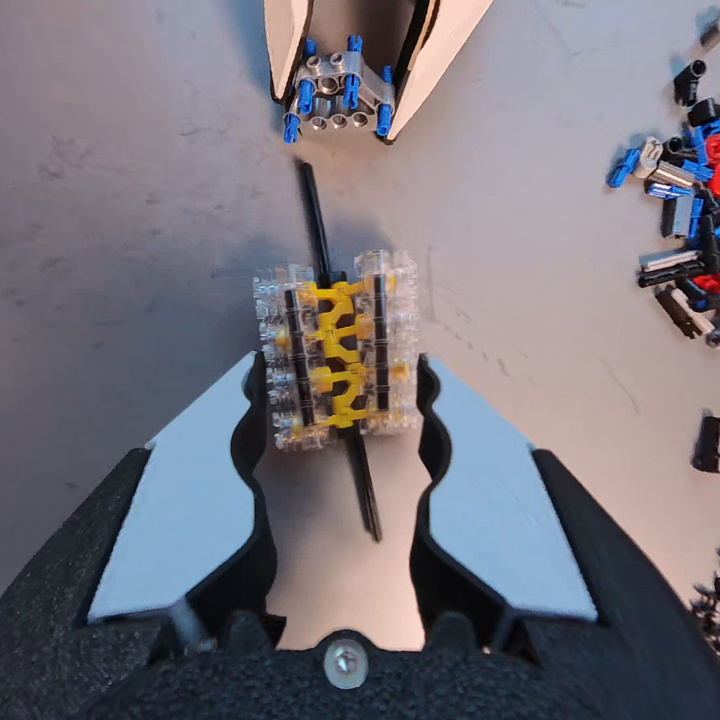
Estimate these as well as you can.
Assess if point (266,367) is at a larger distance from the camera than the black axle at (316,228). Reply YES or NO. NO.
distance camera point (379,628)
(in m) Roughly 0.157 m.
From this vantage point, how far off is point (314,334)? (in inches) Its depth is about 5.8 in.
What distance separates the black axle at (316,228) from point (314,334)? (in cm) About 4.8 cm apart.
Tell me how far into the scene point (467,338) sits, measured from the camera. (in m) 0.175 m from the camera.
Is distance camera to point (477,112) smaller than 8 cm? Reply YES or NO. NO.
